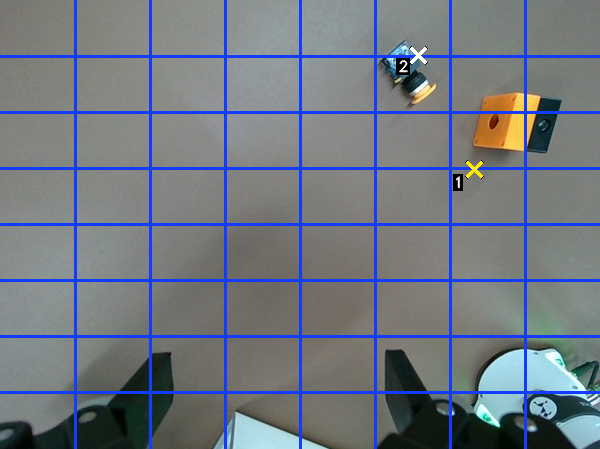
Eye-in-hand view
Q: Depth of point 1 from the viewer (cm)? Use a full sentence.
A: The range from the camera to point 1 is 55.9 cm.
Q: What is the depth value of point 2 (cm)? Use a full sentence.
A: In this image, the depth of point 2 is roughly 50.6 cm.
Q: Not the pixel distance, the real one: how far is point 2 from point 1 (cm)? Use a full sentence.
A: In the real scene, point 2 and point 1 are separated by 19.2 cm, point to point.
